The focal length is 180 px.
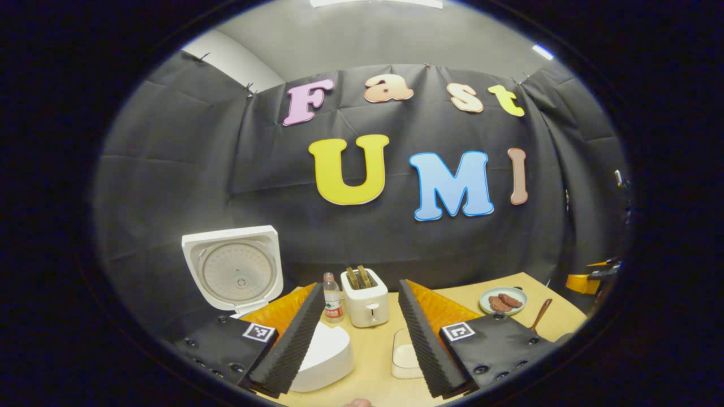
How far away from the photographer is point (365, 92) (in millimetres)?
736

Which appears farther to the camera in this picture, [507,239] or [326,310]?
[507,239]

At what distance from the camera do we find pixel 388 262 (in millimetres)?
751

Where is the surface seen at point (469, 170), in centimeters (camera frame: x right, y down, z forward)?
(46.8, -17.9, 67.1)

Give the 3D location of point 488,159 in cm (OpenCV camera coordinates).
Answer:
(58.5, -24.8, 65.2)

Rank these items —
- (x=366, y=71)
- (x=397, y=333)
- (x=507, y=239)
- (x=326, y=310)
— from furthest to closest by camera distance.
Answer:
(x=366, y=71) > (x=507, y=239) > (x=326, y=310) > (x=397, y=333)

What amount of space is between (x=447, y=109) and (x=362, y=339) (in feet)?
3.72

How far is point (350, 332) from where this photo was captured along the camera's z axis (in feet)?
1.60

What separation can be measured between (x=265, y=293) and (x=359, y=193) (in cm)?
55.5

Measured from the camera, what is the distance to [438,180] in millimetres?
698

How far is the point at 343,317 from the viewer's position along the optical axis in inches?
22.37

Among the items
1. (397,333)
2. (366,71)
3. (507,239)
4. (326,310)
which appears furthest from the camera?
(366,71)

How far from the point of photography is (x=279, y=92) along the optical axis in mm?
802

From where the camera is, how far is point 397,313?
0.58 metres

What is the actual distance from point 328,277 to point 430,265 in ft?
1.49

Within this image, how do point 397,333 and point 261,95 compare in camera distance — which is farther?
point 261,95

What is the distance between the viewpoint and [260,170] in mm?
803

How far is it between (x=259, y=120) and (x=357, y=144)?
2.086ft

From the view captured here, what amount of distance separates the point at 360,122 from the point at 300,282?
93.3 centimetres

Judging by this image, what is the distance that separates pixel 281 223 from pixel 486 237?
37.85 inches

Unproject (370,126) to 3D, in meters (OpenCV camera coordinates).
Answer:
(0.039, -0.408, 0.734)

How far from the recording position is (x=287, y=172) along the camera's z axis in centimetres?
78.5

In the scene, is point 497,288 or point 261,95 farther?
point 261,95
